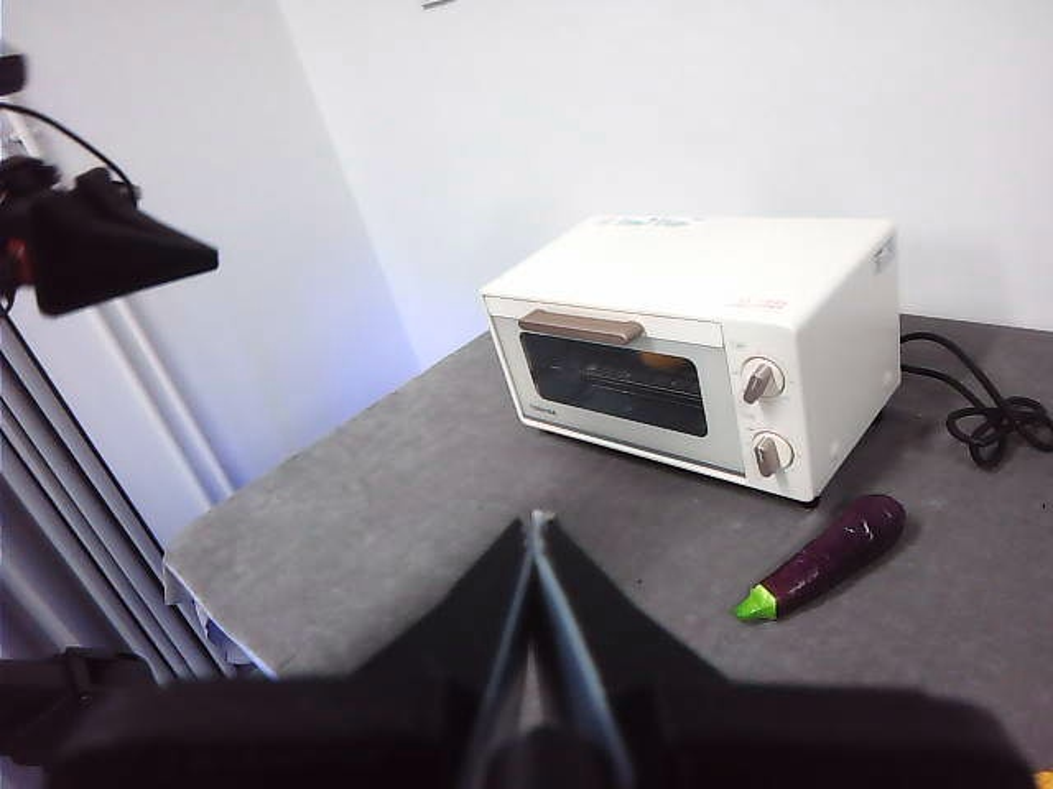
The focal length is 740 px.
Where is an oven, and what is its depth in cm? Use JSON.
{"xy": [706, 272], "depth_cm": 69.1}
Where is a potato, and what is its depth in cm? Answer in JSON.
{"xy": [657, 355], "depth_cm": 68.1}
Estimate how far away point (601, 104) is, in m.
1.08
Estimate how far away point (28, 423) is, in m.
1.33
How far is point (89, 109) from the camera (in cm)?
132.6
